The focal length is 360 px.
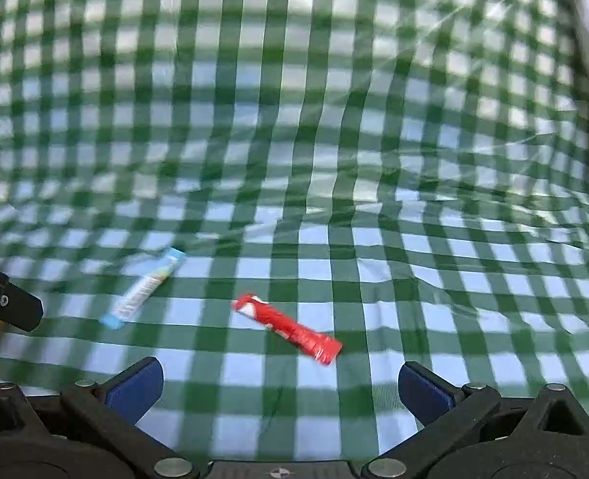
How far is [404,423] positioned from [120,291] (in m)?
0.29

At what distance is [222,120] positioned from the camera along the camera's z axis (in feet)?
1.56

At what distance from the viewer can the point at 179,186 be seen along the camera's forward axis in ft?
1.53

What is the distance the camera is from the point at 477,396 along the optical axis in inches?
3.17

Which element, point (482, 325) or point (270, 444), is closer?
point (270, 444)

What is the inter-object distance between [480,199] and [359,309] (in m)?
0.28

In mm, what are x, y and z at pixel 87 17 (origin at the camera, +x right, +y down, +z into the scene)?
(-305, -348, 408)

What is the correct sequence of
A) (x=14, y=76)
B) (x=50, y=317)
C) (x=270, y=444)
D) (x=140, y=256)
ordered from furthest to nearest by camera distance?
(x=14, y=76), (x=140, y=256), (x=50, y=317), (x=270, y=444)

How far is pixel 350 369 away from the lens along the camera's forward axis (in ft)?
0.90

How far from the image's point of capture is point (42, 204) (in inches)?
17.76

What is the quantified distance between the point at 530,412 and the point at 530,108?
583 mm

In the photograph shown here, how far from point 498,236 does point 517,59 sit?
0.996 ft

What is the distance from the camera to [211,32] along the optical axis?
436 millimetres

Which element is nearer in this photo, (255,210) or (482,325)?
(482,325)

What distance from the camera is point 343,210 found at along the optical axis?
1.457ft

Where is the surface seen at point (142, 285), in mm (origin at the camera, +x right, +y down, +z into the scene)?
(-149, 43, 334)

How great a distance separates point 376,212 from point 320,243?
0.315ft

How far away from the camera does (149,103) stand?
0.47 meters

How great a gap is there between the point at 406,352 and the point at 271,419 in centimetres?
12.6

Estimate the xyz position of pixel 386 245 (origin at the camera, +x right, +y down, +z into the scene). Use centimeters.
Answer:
(10.3, 0.5, 39.9)

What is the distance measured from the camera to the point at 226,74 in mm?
457

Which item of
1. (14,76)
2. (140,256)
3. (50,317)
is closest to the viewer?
(50,317)

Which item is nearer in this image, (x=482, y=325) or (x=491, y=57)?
(x=482, y=325)
